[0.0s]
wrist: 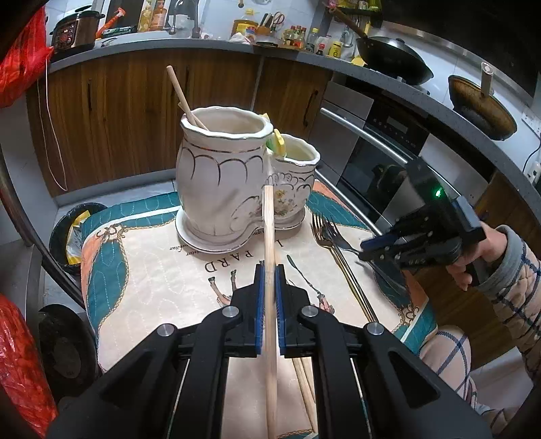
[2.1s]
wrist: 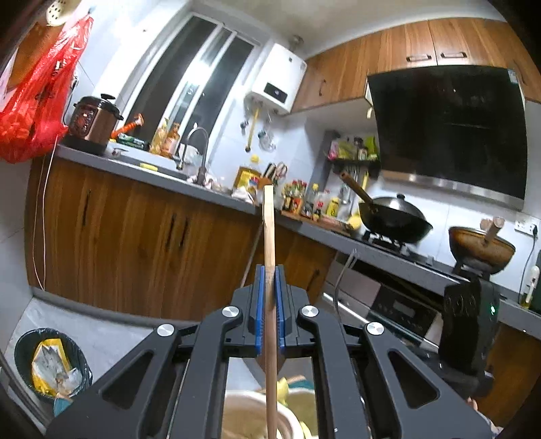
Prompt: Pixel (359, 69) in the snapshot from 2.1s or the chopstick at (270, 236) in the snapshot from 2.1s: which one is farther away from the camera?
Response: pixel (359, 69) in the snapshot from 2.1s

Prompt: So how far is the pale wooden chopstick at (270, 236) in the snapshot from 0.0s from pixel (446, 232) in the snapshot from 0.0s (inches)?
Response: 7.9

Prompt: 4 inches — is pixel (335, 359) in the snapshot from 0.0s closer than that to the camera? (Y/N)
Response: Y.

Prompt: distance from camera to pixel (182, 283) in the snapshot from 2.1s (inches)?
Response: 36.4

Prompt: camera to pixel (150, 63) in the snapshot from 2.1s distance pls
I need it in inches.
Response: 41.7

